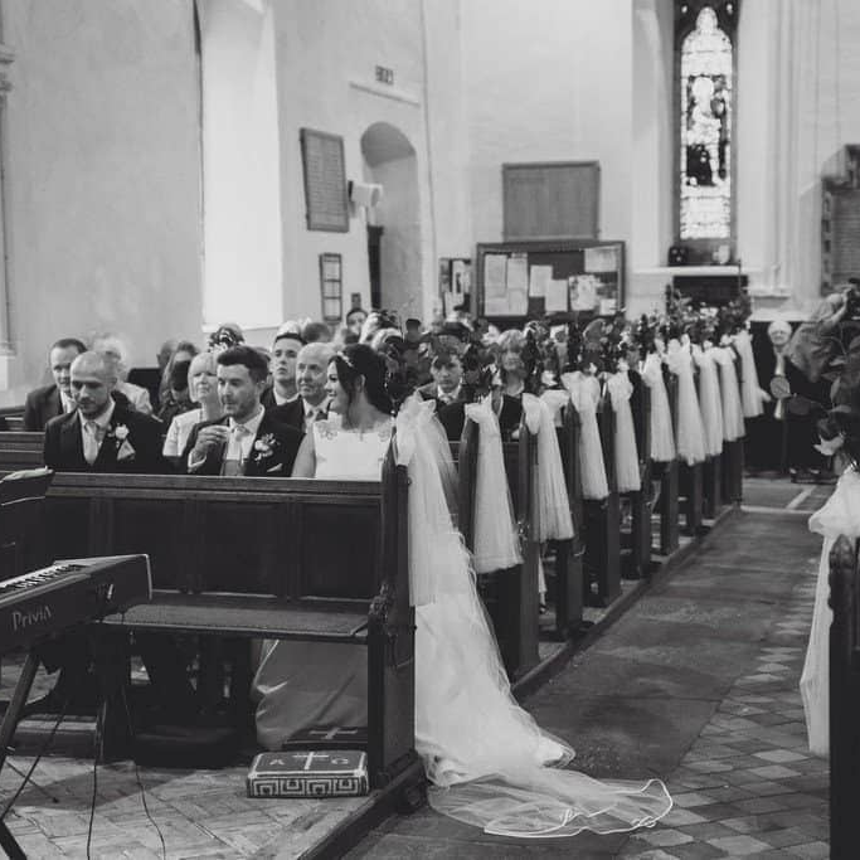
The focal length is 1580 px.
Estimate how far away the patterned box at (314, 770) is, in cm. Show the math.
Endpoints: (246, 775), (368, 775)
True size ≈ 37.8 cm
Size in the image = 368 − 246 = 122 px
Depth = focal length × true size ÷ size in the image = 1580 × 37.8 ÷ 122 = 489.5 cm
